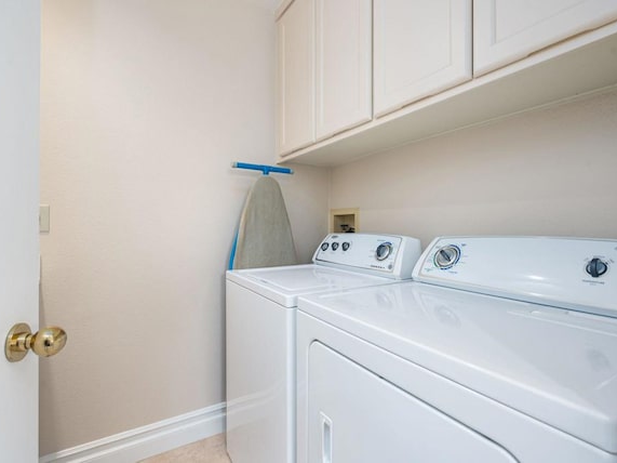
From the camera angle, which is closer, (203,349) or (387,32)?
(387,32)

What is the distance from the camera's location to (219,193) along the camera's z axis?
174 cm

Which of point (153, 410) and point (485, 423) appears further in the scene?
point (153, 410)

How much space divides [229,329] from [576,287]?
1363mm

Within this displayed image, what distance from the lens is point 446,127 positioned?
4.23 feet

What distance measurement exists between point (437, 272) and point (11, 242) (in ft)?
3.80

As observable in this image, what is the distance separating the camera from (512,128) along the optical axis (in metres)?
1.14

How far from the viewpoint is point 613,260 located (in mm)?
742

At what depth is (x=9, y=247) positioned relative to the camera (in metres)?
0.58

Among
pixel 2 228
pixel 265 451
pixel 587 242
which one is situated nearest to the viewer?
pixel 2 228

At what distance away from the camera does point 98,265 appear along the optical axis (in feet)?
4.80

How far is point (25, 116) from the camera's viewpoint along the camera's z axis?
0.62m

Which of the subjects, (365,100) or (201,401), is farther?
(201,401)

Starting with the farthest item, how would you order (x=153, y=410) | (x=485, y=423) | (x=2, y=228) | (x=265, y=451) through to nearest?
(x=153, y=410), (x=265, y=451), (x=2, y=228), (x=485, y=423)

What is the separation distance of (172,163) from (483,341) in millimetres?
1601

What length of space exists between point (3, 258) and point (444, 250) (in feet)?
3.98

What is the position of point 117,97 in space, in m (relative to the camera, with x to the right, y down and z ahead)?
(-0.93, -0.65, 1.49)

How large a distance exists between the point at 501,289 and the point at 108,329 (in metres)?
1.69

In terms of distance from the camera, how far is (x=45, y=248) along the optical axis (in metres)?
1.35

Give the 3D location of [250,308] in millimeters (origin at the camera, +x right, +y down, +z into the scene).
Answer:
(-234, 311, 1217)

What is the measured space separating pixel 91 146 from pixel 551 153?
1.92m

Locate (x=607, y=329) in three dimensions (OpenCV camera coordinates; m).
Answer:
(0.63, 0.21, 0.62)

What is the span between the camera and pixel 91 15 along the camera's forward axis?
1419mm
